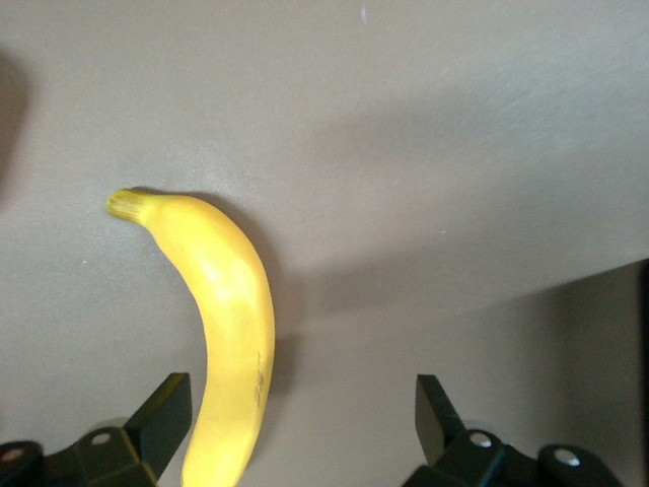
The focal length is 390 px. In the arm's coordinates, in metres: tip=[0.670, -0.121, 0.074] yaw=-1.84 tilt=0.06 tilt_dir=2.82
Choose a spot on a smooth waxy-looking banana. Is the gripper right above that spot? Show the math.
Smooth waxy-looking banana: pixel (227, 325)
Where the gripper would land: (311, 331)
Gap right in the picture ≈ -0.041 m
Gap up in the picture ≈ 0.018 m
Picture right, in the arm's axes = (cos(yaw), sin(yaw)) = (cos(-1.84), sin(-1.84)) = (-0.266, -0.964)
Picture up, in the arm's axes = (-sin(yaw), cos(yaw)) = (0.964, -0.266)
Move = gap right × picture right + gap up × picture up = -0.041 × (-0.266, -0.964) + 0.018 × (0.964, -0.266) = (0.028, 0.035) m
Goal = tip + move = (0.670, -0.121) + (0.028, 0.035) = (0.698, -0.086) m
Distance to move = √(0.028² + 0.035²) = 0.045 m
Lined up (within 0.02 m)? 0.045 ≥ 0.02, so no
